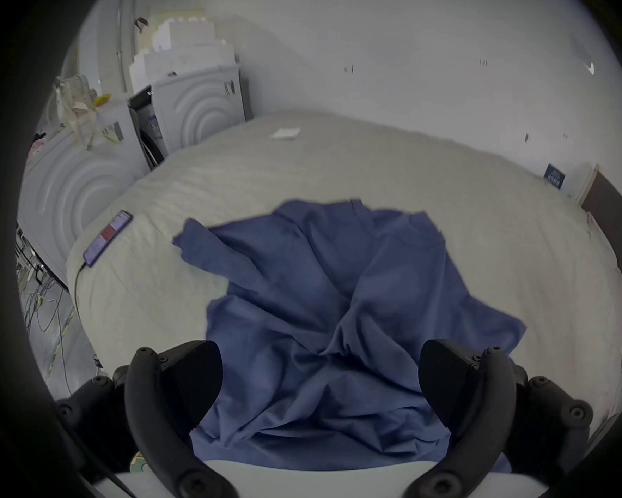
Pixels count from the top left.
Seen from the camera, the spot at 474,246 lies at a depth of 25.9 cm.
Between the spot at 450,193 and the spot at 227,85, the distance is 111.8 cm.
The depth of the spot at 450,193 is 35.6 cm.
